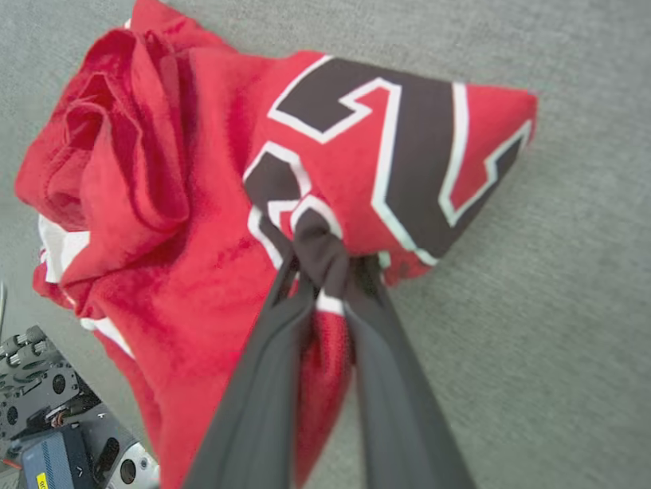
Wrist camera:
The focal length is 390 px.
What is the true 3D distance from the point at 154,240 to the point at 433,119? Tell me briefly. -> My estimate is 112 mm.
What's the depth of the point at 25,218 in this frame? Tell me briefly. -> Around 248 mm.
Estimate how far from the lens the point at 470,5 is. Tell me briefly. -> Close to 153 mm.
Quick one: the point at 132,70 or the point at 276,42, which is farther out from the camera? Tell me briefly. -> The point at 276,42, by depth.
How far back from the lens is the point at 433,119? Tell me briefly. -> Close to 83 mm.
